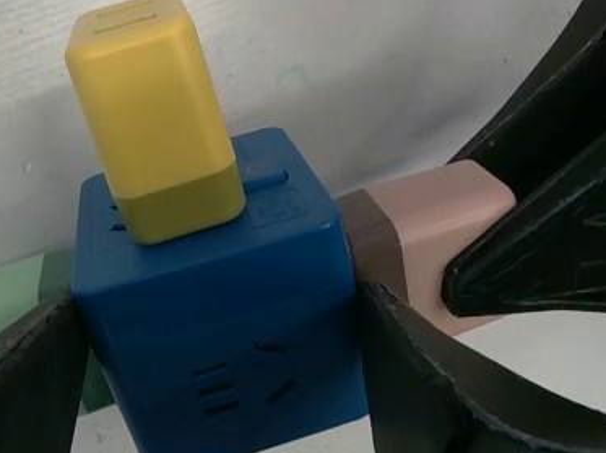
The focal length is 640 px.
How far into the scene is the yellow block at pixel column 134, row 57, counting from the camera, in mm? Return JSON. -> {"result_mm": 120}
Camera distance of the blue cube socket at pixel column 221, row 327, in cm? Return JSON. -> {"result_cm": 13.2}
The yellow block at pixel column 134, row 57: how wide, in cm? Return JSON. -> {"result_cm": 2.6}
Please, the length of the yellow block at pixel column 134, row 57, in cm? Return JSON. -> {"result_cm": 5.1}
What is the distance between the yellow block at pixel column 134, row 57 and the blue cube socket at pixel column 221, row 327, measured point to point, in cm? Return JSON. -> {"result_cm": 5.7}
